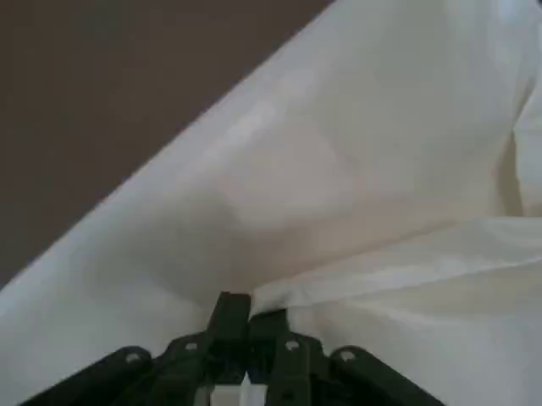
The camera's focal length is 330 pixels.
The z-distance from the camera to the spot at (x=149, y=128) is 19.0 centimeters.
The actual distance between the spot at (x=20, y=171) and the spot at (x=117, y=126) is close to 6.1 centimeters.
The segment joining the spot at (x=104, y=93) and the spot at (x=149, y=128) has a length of 3.4 centimeters.
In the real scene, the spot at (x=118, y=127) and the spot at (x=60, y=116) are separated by 3.5 centimeters, point to point.
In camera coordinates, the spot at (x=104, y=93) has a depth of 19.0 centimeters.
